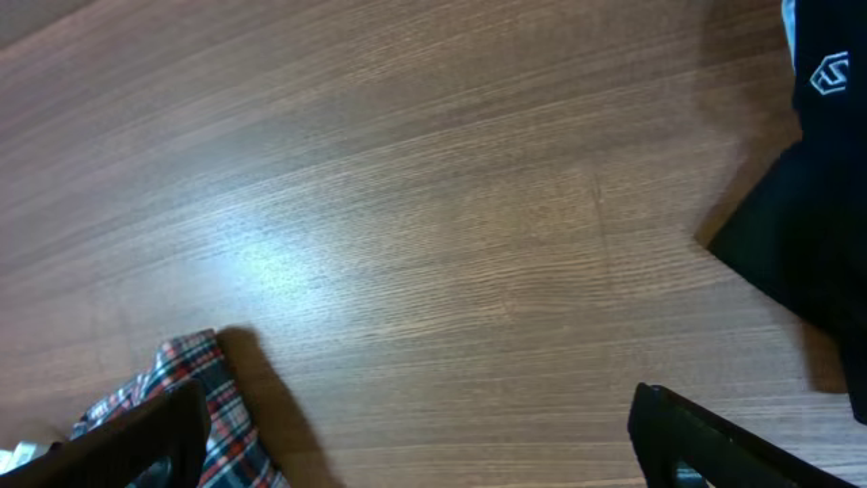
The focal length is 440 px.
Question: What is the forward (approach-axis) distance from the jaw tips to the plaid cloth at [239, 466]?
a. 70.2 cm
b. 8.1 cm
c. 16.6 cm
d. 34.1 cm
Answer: c

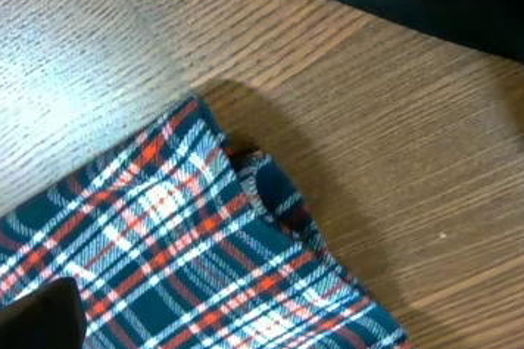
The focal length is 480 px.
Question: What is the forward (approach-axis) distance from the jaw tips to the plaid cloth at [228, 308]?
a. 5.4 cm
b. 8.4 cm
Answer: b

